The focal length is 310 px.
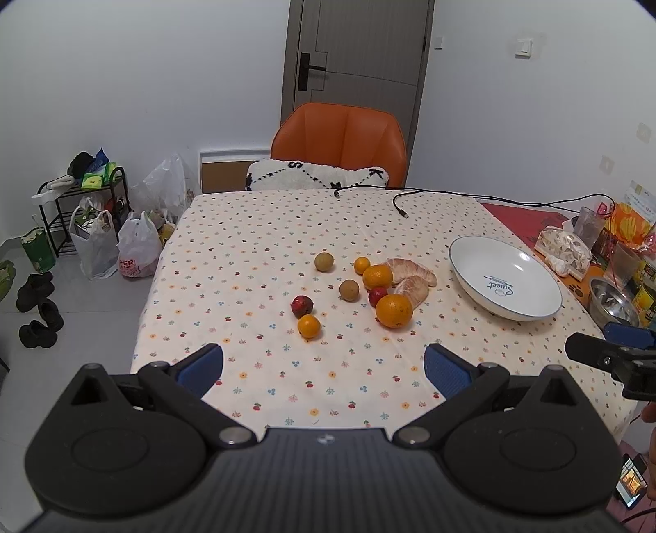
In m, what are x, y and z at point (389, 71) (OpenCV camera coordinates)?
(0.391, -1.251, 1.555)

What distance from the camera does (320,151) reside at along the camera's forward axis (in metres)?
1.050

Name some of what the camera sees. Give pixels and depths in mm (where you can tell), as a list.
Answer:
- flowered tablecloth (254, 254): 452 mm
- white plate (505, 277): 458 mm
- orange chair (340, 140): 1044 mm
- rack (57, 217)
- white cushion (318, 176): 982 mm

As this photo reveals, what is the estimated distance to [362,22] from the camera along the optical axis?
1332 mm

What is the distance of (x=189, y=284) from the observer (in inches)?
15.05

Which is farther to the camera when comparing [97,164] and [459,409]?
[97,164]

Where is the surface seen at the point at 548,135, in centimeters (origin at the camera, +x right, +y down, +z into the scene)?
(86.6, -54.1, 86.2)

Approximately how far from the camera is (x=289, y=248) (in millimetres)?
472

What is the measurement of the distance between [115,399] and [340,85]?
74.88 inches

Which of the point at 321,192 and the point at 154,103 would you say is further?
the point at 154,103

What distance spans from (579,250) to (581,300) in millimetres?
119

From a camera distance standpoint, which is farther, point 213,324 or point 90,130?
point 90,130

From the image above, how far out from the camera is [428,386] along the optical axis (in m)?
0.293

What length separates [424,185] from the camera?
1818mm

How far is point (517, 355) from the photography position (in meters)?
0.329

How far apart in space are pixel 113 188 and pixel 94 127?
451 millimetres

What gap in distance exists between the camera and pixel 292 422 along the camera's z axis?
250 mm

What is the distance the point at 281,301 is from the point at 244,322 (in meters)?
0.056
